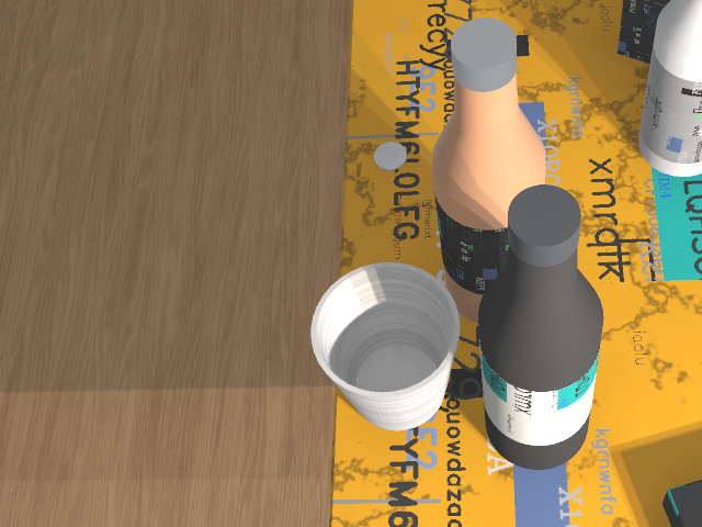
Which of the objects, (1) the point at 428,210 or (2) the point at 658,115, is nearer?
(2) the point at 658,115

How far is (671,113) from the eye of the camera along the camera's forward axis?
0.686m

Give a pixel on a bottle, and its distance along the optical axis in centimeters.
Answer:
[540, 335], 51.9 centimeters

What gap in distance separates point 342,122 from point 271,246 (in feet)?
0.756

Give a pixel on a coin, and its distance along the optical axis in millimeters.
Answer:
[389,156], 772 millimeters

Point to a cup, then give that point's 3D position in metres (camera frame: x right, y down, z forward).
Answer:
(388, 342), at (0.023, 0.048, 0.696)

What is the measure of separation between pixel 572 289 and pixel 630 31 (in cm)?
32.3

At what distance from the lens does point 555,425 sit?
595mm

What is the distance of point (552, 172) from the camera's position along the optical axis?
751 millimetres

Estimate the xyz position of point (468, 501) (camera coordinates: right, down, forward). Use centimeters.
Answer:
(6.8, 13.6, 65.0)

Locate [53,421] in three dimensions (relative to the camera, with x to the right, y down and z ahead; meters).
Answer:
(-0.397, 0.210, 1.515)

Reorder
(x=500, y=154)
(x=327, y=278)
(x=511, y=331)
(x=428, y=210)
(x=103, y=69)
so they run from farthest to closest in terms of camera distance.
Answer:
(x=103, y=69) > (x=327, y=278) > (x=428, y=210) > (x=500, y=154) > (x=511, y=331)

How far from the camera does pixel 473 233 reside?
609 millimetres

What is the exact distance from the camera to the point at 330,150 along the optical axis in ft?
5.489

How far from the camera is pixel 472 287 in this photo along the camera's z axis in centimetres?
66.5

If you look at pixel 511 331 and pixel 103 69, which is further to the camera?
pixel 103 69

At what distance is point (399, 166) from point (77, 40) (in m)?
1.217

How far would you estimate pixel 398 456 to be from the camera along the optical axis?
66.9 centimetres

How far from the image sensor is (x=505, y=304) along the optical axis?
521 millimetres

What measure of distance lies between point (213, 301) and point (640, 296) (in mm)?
949
